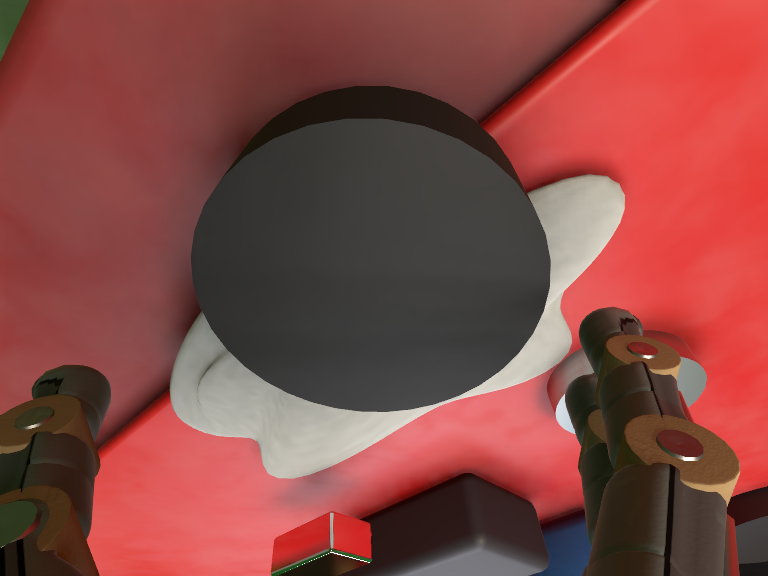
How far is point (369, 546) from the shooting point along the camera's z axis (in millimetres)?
249

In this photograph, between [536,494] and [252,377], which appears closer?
[252,377]

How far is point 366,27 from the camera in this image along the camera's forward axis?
5.10 inches

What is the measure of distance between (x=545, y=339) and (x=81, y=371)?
170 millimetres

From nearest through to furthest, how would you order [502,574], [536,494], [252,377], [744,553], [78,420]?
[78,420]
[252,377]
[502,574]
[536,494]
[744,553]

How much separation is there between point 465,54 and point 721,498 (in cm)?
12.2

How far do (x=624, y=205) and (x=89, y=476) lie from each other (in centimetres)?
16.2

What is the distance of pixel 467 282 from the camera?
0.425ft

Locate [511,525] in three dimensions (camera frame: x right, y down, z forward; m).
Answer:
(0.078, 0.145, 0.287)

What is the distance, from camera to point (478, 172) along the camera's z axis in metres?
0.111

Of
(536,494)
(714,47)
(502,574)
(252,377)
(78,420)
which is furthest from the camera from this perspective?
(536,494)

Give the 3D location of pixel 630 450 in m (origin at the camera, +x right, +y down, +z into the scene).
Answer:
(0.036, 0.024, 0.068)

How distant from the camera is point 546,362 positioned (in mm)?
216

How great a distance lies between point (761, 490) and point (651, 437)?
374 mm

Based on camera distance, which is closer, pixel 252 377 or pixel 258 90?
pixel 258 90

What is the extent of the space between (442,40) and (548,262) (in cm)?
6.9

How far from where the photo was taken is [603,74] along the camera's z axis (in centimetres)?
13.0

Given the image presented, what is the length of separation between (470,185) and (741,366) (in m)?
0.205

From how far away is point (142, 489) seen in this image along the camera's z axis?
0.940ft

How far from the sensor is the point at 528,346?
20.5 cm

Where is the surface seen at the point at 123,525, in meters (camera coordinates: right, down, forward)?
(-0.179, 0.163, 0.322)

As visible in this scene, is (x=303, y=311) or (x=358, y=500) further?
(x=358, y=500)

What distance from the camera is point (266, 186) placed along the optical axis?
114mm
